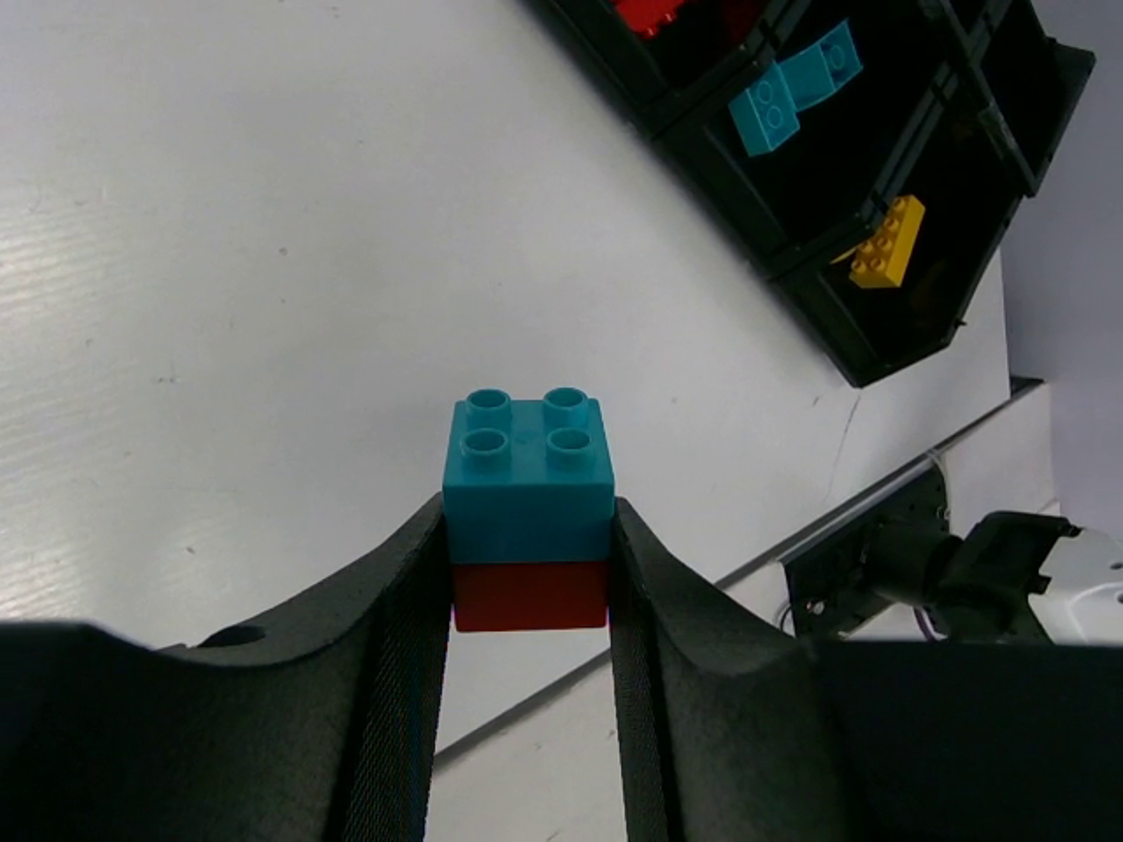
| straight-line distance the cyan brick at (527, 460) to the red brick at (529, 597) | 1.1 inches |
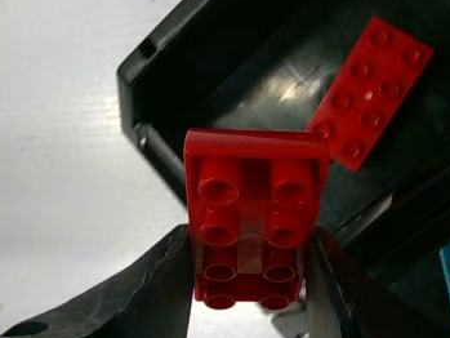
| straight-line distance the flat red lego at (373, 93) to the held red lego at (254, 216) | 4.8 inches |
